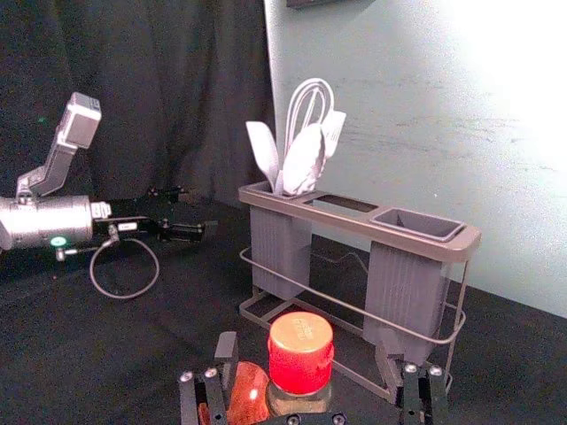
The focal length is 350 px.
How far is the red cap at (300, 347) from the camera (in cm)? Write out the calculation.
Physical size ≈ 3.6 cm
Edge pixels: (298, 313), (303, 393)
Size in pixels = √((303 − 298)² + (393 − 313)²) = 80 px
Distance = focal length × physical size / size in pixels = 350 × 3.6 / 80 = 15.8 cm
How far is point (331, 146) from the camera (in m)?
0.357
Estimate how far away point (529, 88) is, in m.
0.658
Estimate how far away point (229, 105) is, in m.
1.028
